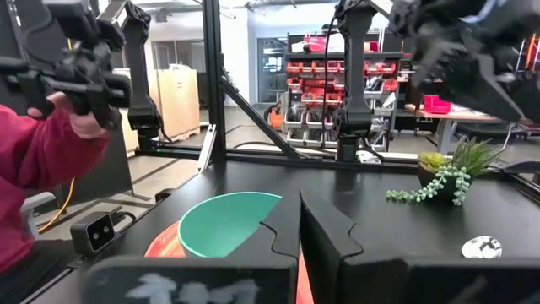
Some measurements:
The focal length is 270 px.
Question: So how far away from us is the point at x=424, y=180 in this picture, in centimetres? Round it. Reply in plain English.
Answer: The depth is 55 centimetres.

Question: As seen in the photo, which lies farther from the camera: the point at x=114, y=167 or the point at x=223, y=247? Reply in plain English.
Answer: The point at x=114, y=167 sits farther back.

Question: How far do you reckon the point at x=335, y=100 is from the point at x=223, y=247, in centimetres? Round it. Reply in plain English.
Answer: Close to 198 centimetres.

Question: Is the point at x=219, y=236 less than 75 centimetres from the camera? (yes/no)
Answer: yes

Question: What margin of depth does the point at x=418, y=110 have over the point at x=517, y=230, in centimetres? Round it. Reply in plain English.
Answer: Around 178 centimetres deeper.

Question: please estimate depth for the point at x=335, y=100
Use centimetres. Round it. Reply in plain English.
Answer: 218 centimetres from the camera.

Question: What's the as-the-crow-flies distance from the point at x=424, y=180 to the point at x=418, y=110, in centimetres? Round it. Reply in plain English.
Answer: It comes to 192 centimetres.

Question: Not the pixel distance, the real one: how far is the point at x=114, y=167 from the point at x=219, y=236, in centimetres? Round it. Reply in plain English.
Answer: I get 248 centimetres.

